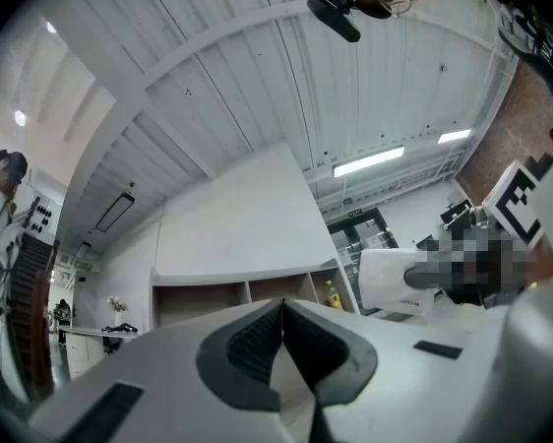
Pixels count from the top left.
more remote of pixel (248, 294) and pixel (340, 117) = Pixel (340, 117)
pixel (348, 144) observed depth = 1.7 meters
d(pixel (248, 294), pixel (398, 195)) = 4.6 meters
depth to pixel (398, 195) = 3.4 meters
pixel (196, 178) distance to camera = 1.9 meters
